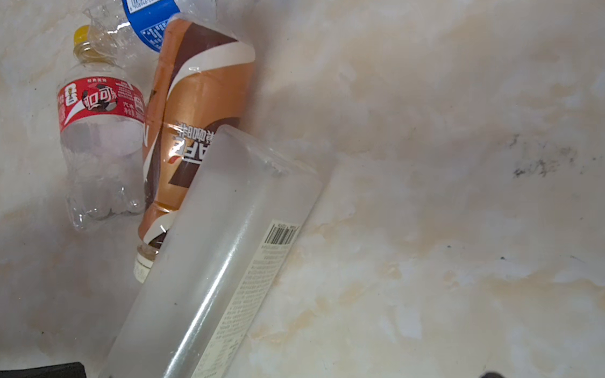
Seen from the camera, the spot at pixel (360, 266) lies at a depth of 20.9 cm.
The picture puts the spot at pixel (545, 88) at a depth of 18.0 cm.
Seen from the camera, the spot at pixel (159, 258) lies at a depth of 20.5 cm.
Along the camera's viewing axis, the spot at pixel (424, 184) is 19.9 cm out.
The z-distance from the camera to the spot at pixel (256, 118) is 25.6 cm.
